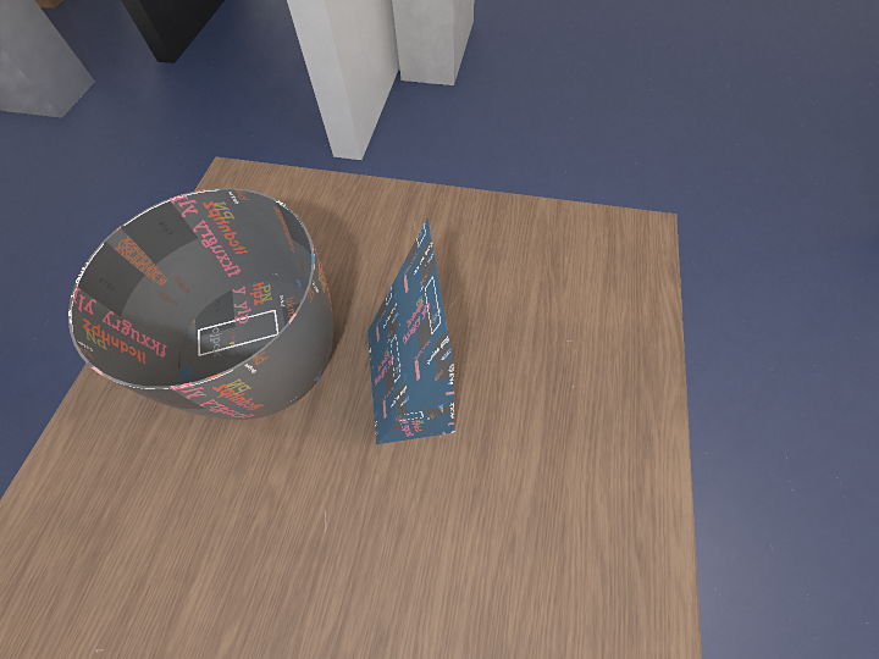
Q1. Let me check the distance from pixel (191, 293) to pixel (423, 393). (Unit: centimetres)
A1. 24.8

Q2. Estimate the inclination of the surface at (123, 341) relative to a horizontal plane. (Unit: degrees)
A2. 84

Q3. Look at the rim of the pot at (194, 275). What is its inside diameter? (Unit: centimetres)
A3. 15.5

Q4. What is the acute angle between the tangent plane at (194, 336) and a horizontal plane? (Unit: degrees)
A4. 0

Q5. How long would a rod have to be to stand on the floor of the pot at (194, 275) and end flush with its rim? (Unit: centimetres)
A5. 10.1

